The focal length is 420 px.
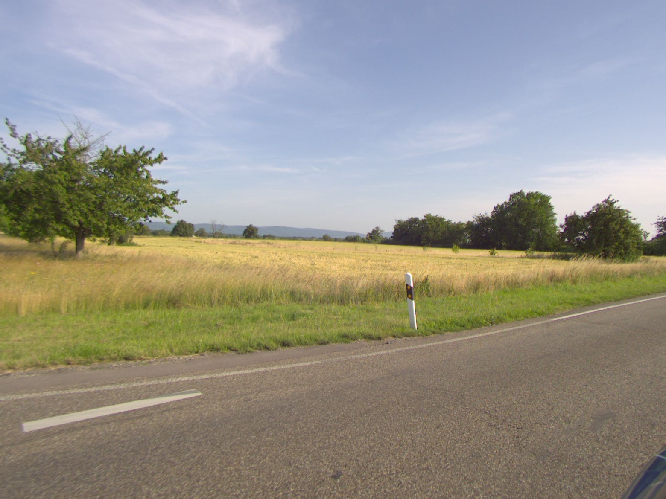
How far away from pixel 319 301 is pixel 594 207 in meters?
36.9

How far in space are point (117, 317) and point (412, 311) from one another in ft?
21.7

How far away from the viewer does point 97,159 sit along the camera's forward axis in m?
24.6

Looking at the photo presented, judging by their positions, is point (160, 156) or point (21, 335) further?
point (160, 156)

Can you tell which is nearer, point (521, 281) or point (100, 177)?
point (521, 281)

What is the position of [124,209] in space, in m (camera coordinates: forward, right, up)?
(23.34, -11.57, 2.15)

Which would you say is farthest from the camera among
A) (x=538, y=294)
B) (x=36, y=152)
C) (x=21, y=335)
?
(x=36, y=152)

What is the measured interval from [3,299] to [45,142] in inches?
748

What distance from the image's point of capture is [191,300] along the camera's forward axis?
11.0 meters

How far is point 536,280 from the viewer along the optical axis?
16127mm

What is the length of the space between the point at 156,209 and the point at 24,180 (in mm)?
7056

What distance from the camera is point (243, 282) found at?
12.5 meters

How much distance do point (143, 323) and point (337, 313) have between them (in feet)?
13.8

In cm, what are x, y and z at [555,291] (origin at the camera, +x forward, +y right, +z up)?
(1338, 697, -126)

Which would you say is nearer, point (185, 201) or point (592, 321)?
point (592, 321)

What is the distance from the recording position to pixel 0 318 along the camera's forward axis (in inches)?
370

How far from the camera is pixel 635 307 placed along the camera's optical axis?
1089 cm

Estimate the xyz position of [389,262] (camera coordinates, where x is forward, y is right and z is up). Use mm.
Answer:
(25615, 3398, -725)

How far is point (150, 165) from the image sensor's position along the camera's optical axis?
83.5 feet

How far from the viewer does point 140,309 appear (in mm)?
10310

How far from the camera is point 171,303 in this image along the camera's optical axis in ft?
35.4

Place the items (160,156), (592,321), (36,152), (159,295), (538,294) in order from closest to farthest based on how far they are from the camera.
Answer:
(592,321), (159,295), (538,294), (36,152), (160,156)

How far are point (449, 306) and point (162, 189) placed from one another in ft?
67.8
